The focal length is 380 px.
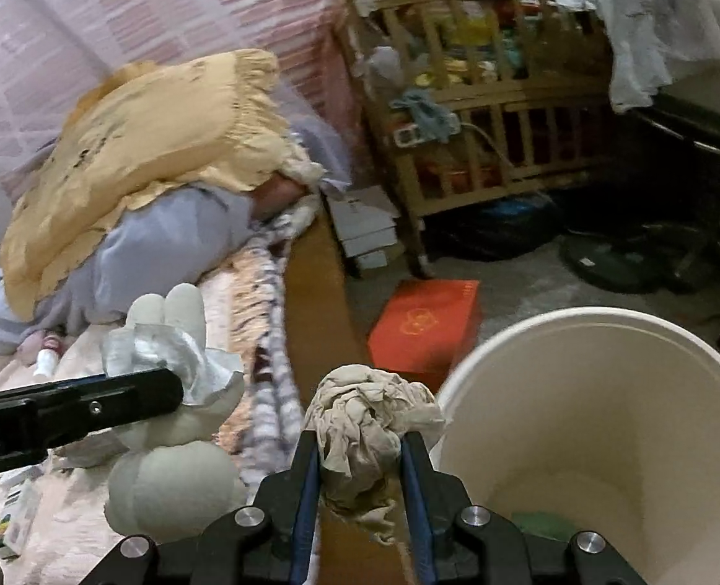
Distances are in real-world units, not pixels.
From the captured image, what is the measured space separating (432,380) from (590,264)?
62.2 cm

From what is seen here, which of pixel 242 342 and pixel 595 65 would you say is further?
pixel 595 65

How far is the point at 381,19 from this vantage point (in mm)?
768

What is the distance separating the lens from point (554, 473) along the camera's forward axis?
36.3 centimetres

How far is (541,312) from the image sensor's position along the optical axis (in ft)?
3.031

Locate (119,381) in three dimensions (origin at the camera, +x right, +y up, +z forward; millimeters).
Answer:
(-89, -30, 119)

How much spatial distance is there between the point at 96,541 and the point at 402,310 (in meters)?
0.777

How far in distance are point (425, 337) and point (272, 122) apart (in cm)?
52.7

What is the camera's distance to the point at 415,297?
925mm

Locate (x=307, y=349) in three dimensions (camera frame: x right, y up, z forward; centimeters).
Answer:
(-4.9, -5.2, 34.6)

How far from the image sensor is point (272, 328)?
1.213 ft

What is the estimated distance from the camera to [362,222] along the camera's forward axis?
115.9 centimetres

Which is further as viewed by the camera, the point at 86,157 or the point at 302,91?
the point at 302,91

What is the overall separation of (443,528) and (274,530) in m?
0.037

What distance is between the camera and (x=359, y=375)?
13.1cm

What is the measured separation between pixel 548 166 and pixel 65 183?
1.190m

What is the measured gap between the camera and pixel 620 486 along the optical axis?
329 mm

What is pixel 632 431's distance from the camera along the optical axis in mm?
296

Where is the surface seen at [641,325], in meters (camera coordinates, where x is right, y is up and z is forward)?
(0.232, -0.018, 0.253)

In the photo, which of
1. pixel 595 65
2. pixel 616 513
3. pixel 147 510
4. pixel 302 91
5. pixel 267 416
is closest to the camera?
pixel 147 510

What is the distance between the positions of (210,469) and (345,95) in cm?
149.3

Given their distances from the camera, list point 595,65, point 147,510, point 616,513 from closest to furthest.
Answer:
1. point 147,510
2. point 616,513
3. point 595,65

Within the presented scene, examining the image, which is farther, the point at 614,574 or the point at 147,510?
the point at 147,510
